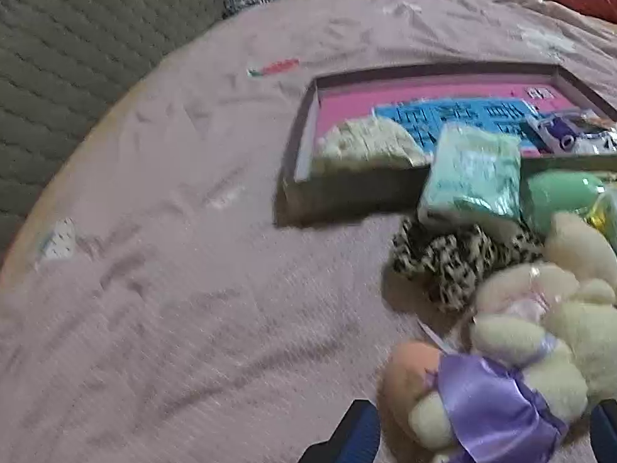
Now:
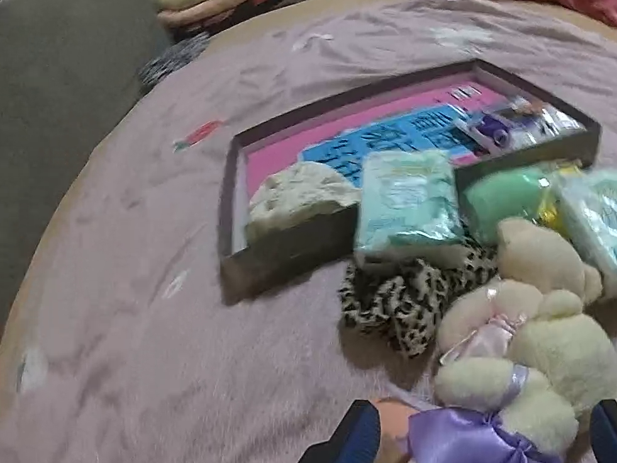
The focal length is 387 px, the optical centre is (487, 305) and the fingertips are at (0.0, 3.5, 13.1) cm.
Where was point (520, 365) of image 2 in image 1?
[551, 334]
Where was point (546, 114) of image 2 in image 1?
[613, 131]
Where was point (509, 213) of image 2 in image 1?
[564, 207]
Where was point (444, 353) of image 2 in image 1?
[478, 313]
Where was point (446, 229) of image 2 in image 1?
[506, 206]
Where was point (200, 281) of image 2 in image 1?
[254, 200]
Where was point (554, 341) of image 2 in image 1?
[585, 321]
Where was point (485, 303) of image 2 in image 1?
[525, 279]
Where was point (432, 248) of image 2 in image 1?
[490, 219]
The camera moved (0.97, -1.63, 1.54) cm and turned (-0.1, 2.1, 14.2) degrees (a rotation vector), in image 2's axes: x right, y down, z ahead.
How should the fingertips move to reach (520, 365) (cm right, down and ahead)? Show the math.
Same point in image 1: (551, 334)
Lens distortion: small
With the camera's turn undone = (551, 334) rotated by (0.1, -2.1, -14.2) degrees = (542, 318)
Shift in y = 318 - 365 = -47 px
Pixels from centre = 318 - 305 = 13 px
Depth = (focal length * move down - pixels from centre * move ahead) / shift = (387 * (-1.63) - 13 * 1.54) / (-47) = (-630.81 - 20.02) / (-47) = -650.83 / (-47) = 13.8 cm
Right of the camera = (x - centre x) * depth / focal length = (520 - 487) * 13.8 / 387 = 1.2 cm
Down from the camera = (y - centre y) * depth / focal length = (365 - 305) * 13.8 / 387 = 2.1 cm
From the fingertips = (right, down, depth) - fingertips = (1.2, 2.1, 13.8) - (0.0, 3.5, 13.1) = (1.2, -1.4, 0.7) cm
Is that point where the fingertips would close? maybe
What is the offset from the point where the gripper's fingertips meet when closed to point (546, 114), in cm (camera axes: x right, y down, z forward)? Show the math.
Same point in image 1: (613, 131)
Lens distortion: too large to triangulate
Estimated depth: about 28.4 cm
Right of the camera: about 4.8 cm
Down from the camera: about -15.5 cm
From the fingertips = (right, down, depth) - fingertips = (4.8, -15.5, 28.4) - (0.0, 3.5, 13.1) = (4.8, -19.0, 15.3) cm
Is that point where the fingertips would close? no
